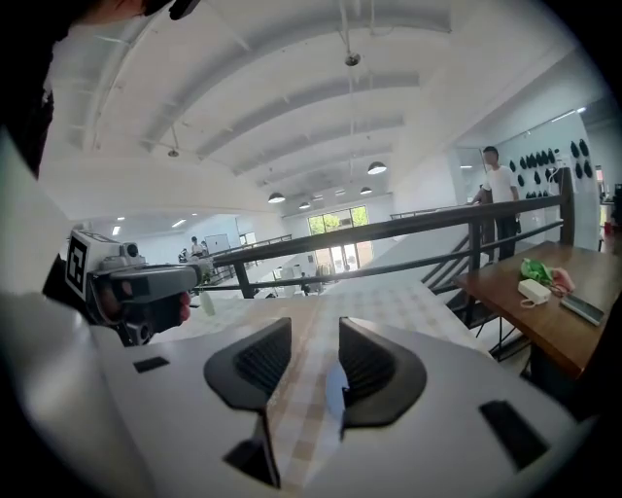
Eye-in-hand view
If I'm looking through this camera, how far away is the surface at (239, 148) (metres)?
3.392
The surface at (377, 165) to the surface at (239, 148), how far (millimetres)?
3785
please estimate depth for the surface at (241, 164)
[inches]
167.6
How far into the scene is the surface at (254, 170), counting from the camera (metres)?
4.637
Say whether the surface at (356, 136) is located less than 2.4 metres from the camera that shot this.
no
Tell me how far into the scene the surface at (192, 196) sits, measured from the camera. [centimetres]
312.8
